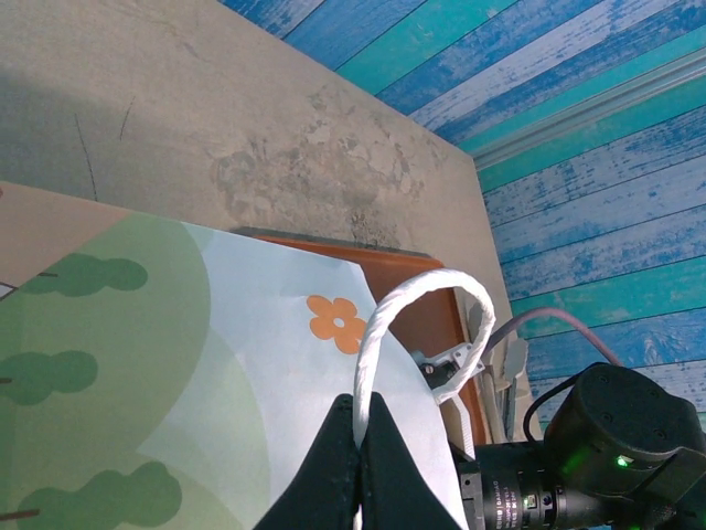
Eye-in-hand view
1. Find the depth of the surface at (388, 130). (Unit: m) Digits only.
0.625
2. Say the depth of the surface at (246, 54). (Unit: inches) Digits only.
16.7
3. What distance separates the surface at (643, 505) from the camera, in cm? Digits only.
25.3
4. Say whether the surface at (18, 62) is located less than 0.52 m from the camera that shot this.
yes
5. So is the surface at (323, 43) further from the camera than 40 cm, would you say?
yes
